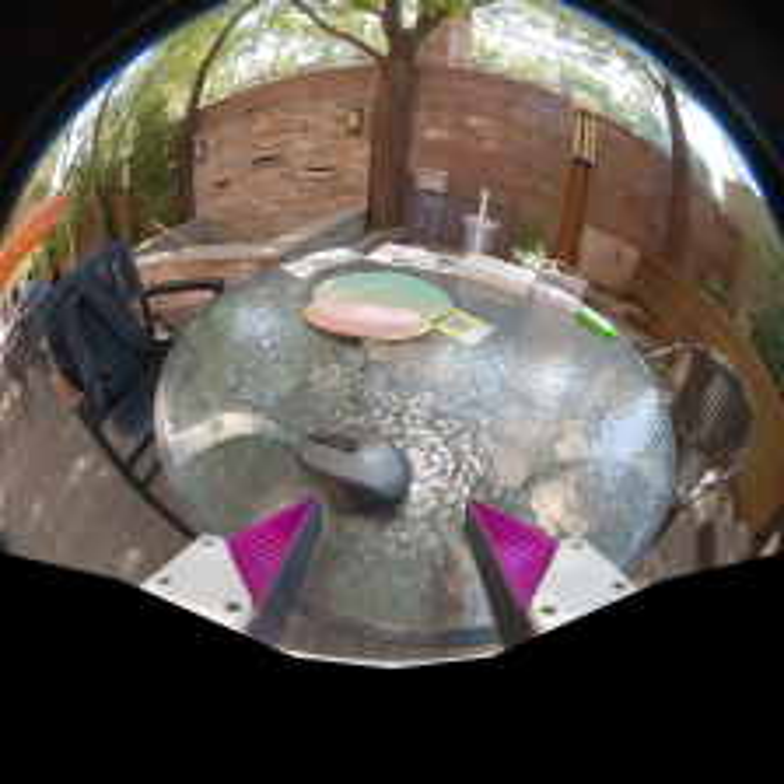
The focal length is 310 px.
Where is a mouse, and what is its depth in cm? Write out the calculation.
Location: (358, 463)
Opposite edges: (328, 495), (383, 440)
Size in the image = sqrt((383 - 328)^2 + (495 - 440)^2) = 78 px
Real size: about 5.7 cm
Distance = focal length * real size / size in the image = 310 * 5.7 / 78 = 22.7 cm
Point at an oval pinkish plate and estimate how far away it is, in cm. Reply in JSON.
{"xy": [365, 309], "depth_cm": 39.3}
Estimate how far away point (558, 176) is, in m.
2.343
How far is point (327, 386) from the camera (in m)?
0.315
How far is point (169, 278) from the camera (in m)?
1.764
